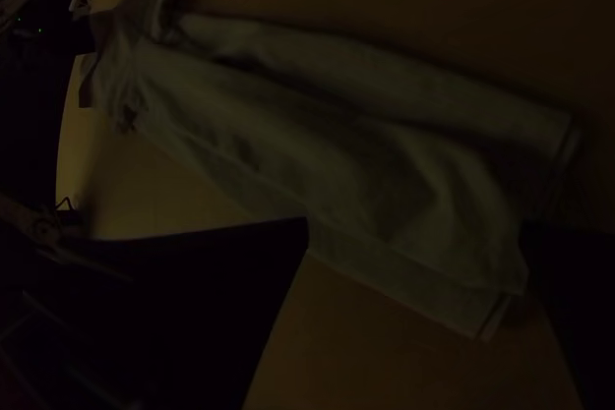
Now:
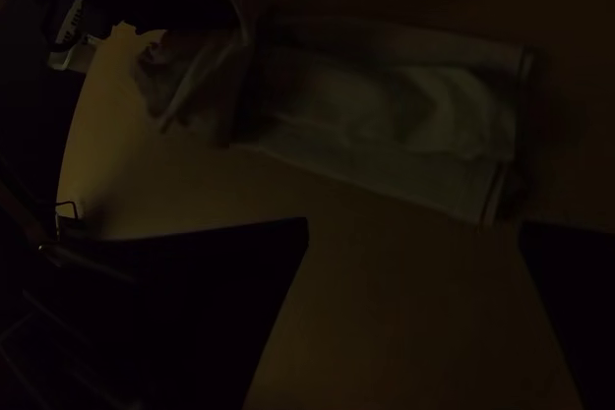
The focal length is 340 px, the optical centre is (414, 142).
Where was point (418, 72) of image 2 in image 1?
[415, 142]
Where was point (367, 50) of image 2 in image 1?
[351, 88]
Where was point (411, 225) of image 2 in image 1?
[394, 319]
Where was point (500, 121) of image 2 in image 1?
[515, 249]
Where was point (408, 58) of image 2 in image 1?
[406, 109]
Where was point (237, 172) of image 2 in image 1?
[209, 212]
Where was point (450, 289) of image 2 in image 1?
[430, 383]
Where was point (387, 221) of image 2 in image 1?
[367, 309]
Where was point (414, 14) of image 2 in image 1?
[420, 35]
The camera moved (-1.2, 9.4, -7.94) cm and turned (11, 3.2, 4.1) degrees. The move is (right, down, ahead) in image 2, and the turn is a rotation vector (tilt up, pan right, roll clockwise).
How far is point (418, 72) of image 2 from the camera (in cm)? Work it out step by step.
Same point in image 1: (415, 142)
Lens distortion: small
With the camera's turn undone = (415, 142) rotated by (-11, -3.2, -4.1) degrees = (398, 209)
Disparity in y = 209 - 72 = 137 px
Pixels from centre = 209 - 142 = 67 px
Depth = (focal length * move down - pixels from centre * move ahead) / disparity = (340 * 9.4 - 67 * (-7.94)) / 137 = (3196 - (-531.98)) / 137 = 3727.98 / 137 = 27.2 cm
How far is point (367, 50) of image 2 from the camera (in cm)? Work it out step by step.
Same point in image 1: (351, 88)
Lens distortion: small
With the camera's turn undone = (351, 88) rotated by (-11, -3.2, -4.1) degrees = (330, 159)
Disparity in y = 159 - 50 = 109 px
Pixels from centre = 159 - 142 = 17 px
Depth = (focal length * move down - pixels from centre * move ahead) / disparity = (340 * 9.4 - 17 * (-7.94)) / 109 = (3196 - (-134.98)) / 109 = 3330.98 / 109 = 30.6 cm
